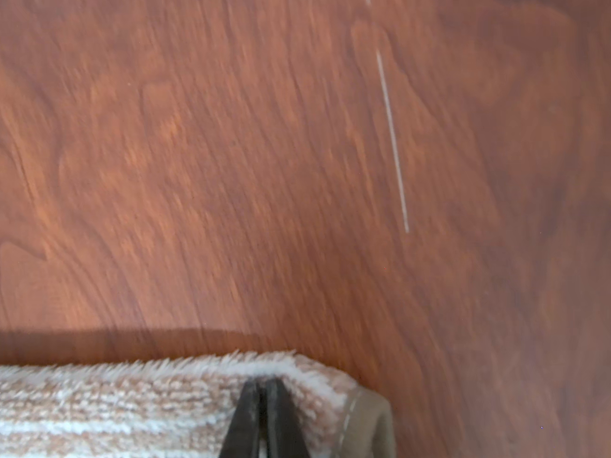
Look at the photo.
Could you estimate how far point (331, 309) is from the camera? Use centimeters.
9.6cm.
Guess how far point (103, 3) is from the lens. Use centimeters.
9.4cm.
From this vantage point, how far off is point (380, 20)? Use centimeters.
8.7cm.
